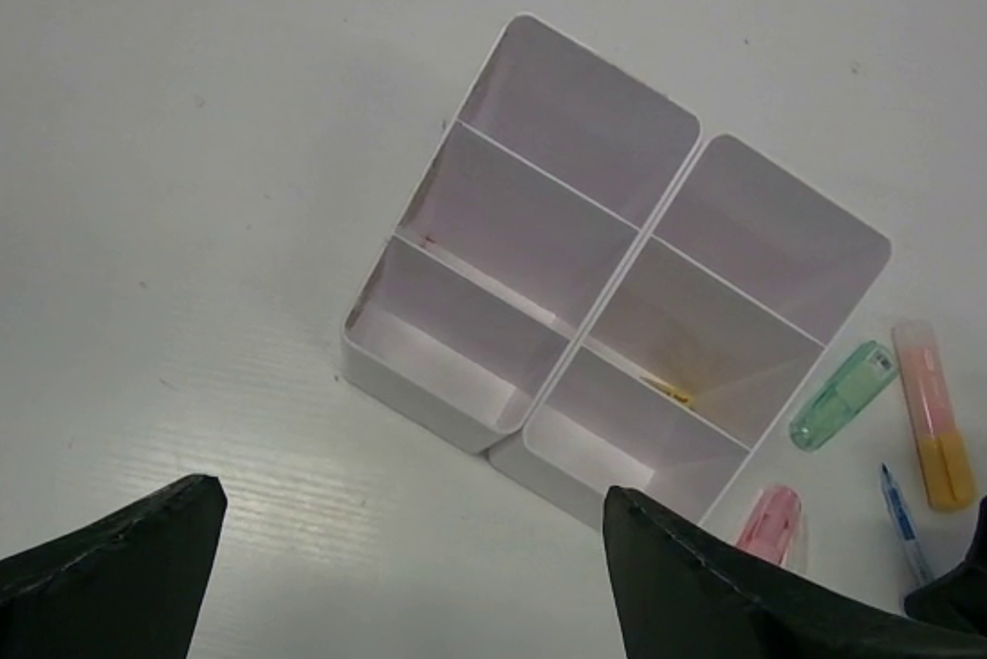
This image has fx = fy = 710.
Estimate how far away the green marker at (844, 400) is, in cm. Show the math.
Real size ≈ 2.6 cm
Endpoints: (827, 382), (857, 413)
Apparent size = √((857 - 827)² + (413 - 382)²) = 43 px
Depth = focal length · real size / apparent size = 710 · 2.6 / 43 = 42.9 cm
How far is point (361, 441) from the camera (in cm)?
38.1
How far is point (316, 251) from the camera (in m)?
0.398
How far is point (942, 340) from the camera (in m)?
0.451
